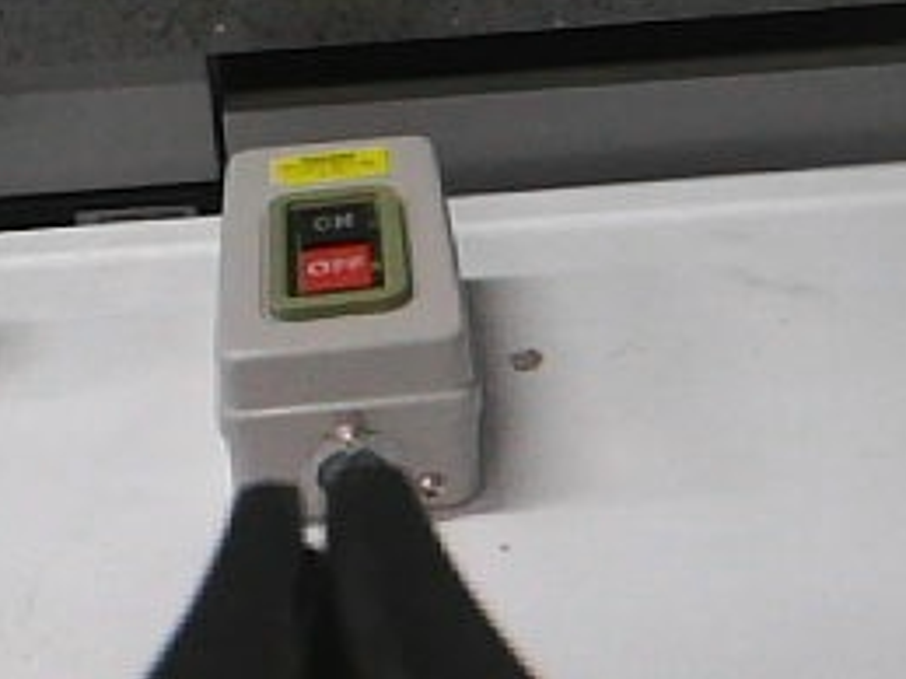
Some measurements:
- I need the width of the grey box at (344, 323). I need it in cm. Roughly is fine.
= 6
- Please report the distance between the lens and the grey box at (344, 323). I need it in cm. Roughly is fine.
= 39
